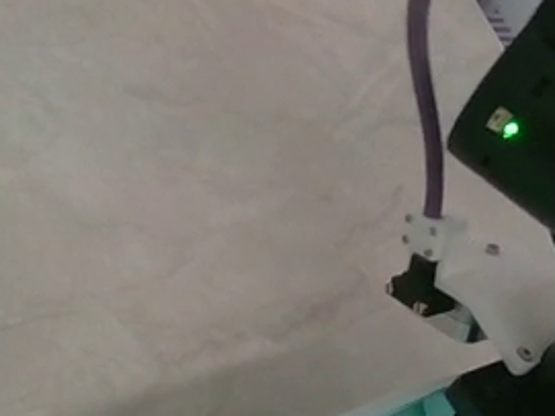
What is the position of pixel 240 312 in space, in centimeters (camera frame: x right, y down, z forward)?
(-1.8, 5.2, 39.5)

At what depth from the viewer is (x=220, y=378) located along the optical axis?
364 mm

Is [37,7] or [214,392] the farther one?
[37,7]

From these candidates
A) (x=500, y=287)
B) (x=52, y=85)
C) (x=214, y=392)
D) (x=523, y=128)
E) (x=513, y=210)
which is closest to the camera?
(x=523, y=128)

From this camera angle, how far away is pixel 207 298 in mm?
389

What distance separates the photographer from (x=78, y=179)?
38.9 centimetres

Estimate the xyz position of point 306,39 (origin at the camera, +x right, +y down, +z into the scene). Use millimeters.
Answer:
(20, -115, 578)

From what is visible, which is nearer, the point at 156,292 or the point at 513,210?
the point at 156,292

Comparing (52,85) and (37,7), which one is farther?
(37,7)

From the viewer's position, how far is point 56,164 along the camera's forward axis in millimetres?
387

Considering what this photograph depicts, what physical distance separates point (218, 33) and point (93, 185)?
172 millimetres

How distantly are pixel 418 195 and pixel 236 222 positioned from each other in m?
0.160

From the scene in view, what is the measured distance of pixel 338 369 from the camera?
40.8 centimetres

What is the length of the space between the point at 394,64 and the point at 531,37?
0.393m

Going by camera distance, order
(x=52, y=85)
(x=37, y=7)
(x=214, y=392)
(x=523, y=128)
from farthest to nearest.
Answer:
(x=37, y=7) → (x=52, y=85) → (x=214, y=392) → (x=523, y=128)

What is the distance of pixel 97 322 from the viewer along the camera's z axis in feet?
1.135

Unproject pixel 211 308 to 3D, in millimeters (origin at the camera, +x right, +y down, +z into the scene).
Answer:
(-32, 49, 386)

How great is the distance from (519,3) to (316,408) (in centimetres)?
57.3

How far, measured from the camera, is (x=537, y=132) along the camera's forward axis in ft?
0.786

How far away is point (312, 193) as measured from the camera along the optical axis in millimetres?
481

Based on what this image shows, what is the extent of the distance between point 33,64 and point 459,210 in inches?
11.68

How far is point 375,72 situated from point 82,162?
276mm

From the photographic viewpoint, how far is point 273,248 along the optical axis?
1.427ft
